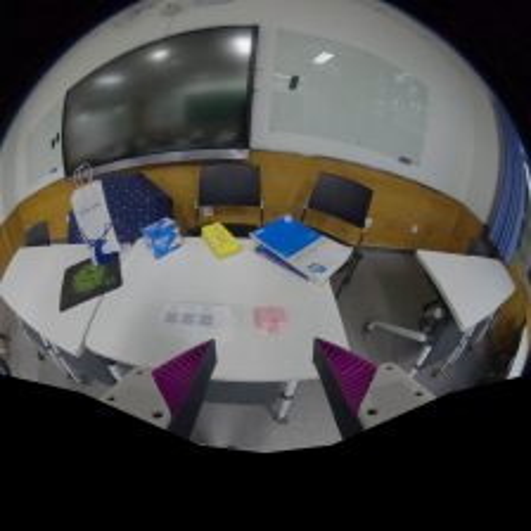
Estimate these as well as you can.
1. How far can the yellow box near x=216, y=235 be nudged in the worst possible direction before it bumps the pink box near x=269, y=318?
about 23.3 cm
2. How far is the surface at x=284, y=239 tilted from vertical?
about 86°
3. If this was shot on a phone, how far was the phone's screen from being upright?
about 42°
